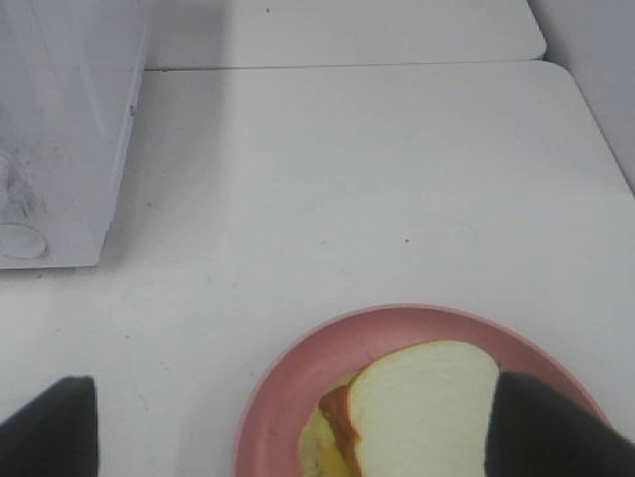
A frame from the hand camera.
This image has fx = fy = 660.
Operator: Which half of a non-mirrored copy of this photo contains the part of the microwave at column 28, row 35, right or left?
Robot: left
Operator: To get the microwave at column 28, row 35 more centred, should the arm rotate the camera a bit right?
Robot: no
Operator: If the robot turned its wrist camera as little as possible so that the sandwich at column 420, row 462 ended up dead centre, would it turn right or left?
Robot: right
